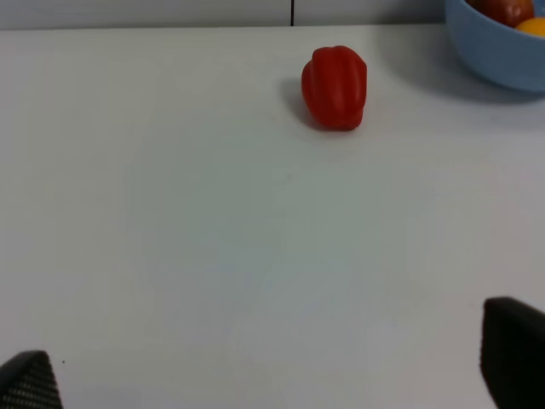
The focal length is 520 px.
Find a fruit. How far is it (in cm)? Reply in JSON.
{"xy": [334, 81], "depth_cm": 52.0}
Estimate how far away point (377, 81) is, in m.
0.605
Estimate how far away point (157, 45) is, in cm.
65.2
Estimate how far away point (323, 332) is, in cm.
40.1
